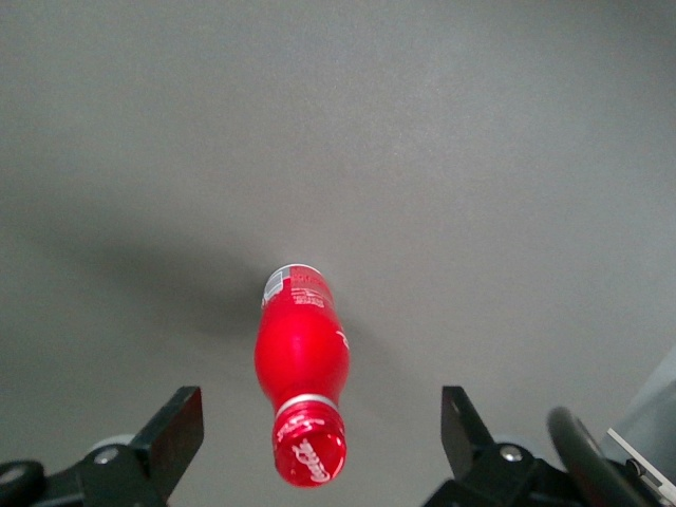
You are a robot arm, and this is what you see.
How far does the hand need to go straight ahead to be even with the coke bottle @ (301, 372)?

Roughly 1.9 centimetres.

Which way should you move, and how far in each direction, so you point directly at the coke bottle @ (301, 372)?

0.8 centimetres to the left, then 0.0 centimetres up.

